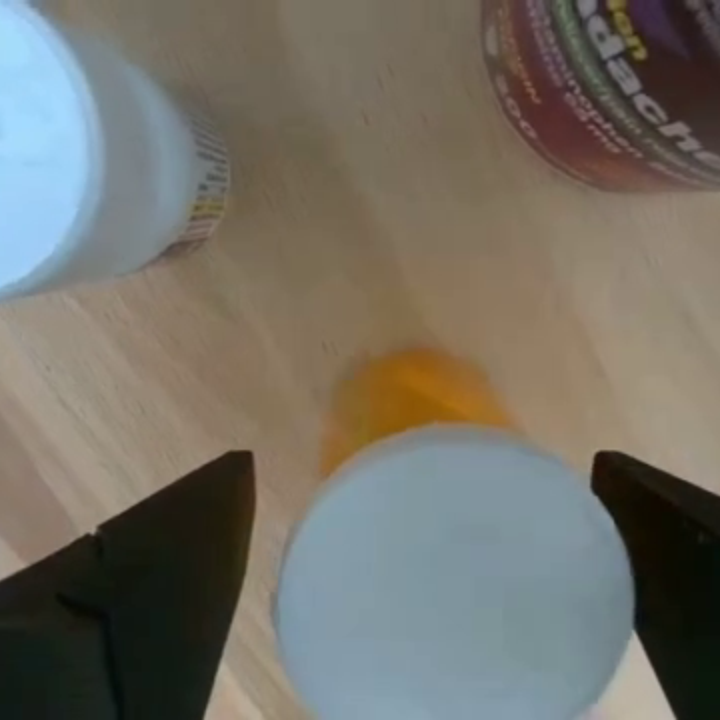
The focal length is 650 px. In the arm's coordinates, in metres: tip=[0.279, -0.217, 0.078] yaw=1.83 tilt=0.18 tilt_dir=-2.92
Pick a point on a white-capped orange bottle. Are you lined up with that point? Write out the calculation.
White-capped orange bottle: pixel (447, 581)
Spot straight below the gripper: (430, 474)
Offset right in the image: about -0.001 m
Offset up in the image: about -0.001 m
Image right, in the arm's axes = (cos(yaw), sin(yaw)) = (cos(1.83), sin(1.83)) = (-0.256, 0.967)
Image up, in the arm's axes = (-sin(yaw), cos(yaw)) = (-0.967, -0.256)
Move = offset right * image right + offset up * image up = -0.001 * (-0.256, 0.967) + (-0.001) * (-0.967, -0.256) = (0.001, -0.001) m
Target = tip + move = (0.279, -0.217) + (0.001, -0.001) = (0.280, -0.218) m
Distance to move = sqrt(0.001^2 + (-0.001)^2) = 0.001 m
Lined up (within 0.02 m)? 0.001 < 0.02, so yes
